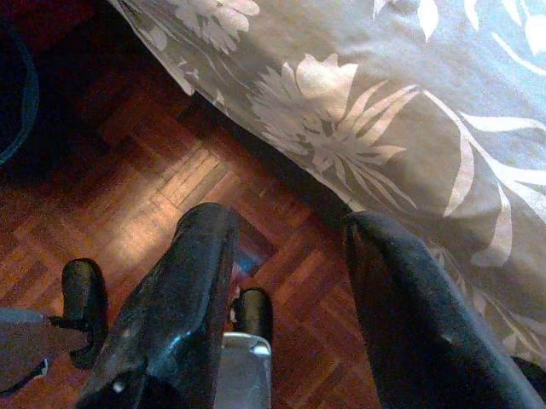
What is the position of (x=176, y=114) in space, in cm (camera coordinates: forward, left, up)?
(66.8, 18.3, 17.1)

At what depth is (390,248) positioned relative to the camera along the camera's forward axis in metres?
0.072

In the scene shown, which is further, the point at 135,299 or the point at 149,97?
the point at 149,97

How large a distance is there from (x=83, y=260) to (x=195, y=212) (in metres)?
0.648

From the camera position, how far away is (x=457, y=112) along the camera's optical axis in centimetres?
24.1

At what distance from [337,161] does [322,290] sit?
1.257ft

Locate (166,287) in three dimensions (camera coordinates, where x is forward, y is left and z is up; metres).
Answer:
(0.061, 0.018, -0.015)

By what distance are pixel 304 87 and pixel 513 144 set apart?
158 mm

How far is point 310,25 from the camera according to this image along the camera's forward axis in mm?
253

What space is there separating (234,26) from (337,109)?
108mm

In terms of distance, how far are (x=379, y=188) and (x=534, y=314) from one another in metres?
0.169

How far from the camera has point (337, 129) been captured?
285 millimetres

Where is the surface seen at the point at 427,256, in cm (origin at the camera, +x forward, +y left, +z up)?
(7.0, -3.3, -1.1)

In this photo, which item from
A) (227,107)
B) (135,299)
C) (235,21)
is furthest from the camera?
(227,107)

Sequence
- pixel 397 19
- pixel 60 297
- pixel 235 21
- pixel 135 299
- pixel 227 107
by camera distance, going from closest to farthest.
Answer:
pixel 135 299, pixel 397 19, pixel 235 21, pixel 227 107, pixel 60 297

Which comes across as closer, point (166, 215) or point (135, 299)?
point (135, 299)

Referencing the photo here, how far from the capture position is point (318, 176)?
0.401 metres

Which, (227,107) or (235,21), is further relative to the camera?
(227,107)

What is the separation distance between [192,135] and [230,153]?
0.084 m

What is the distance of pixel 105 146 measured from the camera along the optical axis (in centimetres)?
66.2

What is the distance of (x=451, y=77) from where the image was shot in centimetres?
23.8

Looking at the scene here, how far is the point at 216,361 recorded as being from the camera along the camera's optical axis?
6.9 cm

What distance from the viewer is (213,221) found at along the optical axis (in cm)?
8.3
